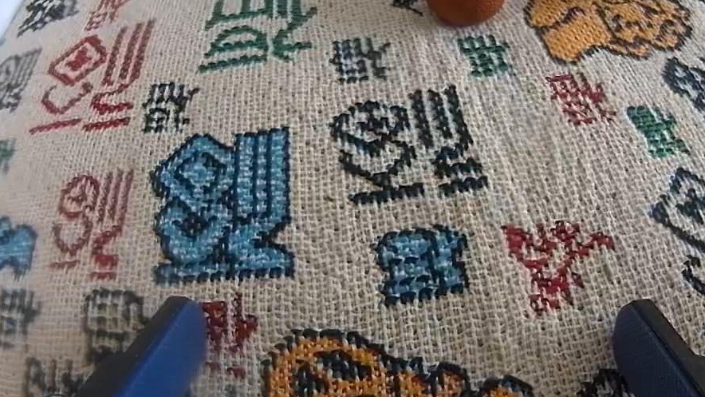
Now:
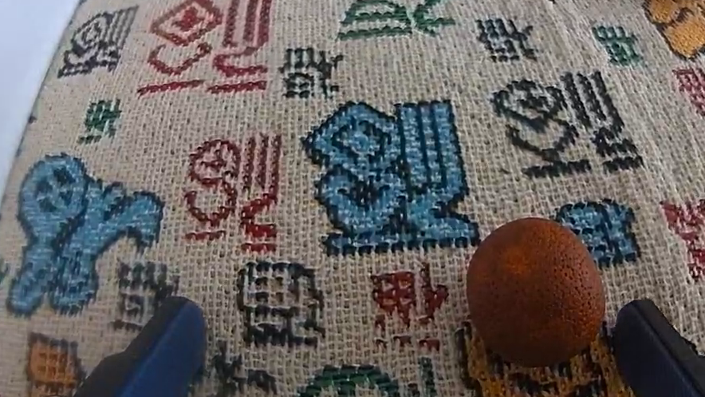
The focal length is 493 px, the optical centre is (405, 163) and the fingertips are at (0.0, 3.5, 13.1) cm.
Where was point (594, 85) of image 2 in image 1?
[445, 101]
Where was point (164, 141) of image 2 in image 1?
[43, 178]
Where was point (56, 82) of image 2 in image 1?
out of view
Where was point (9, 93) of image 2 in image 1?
out of view
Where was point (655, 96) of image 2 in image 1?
[518, 107]
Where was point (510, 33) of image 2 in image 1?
[365, 52]
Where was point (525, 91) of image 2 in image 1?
[368, 113]
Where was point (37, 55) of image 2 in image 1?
out of view
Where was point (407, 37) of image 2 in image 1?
[261, 64]
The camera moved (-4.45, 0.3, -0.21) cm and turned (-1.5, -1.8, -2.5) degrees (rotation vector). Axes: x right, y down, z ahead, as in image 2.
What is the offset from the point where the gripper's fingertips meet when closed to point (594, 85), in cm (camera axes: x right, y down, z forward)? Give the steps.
In image 1: (445, 101)
Lens distortion: too large to triangulate
Depth ≈ 15.5 cm
Right of the camera ≈ 6.3 cm
Down from the camera ≈ -2.6 cm
Offset = (right, down, depth) - fingertips = (6.3, -2.6, 15.5) - (0.0, 3.5, 13.1) = (6.3, -6.1, 2.4) cm
Is that point where the fingertips would close? no
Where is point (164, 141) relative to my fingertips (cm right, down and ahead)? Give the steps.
In image 1: (43, 178)
Lens distortion: too large to triangulate
Depth ≈ 14.3 cm
Right of the camera ≈ -7.6 cm
Down from the camera ≈ -0.7 cm
Offset = (right, down, depth) - fingertips = (-7.6, -0.7, 14.3) - (0.0, 3.5, 13.1) = (-7.6, -4.2, 1.2) cm
Is that point where the fingertips would close? no
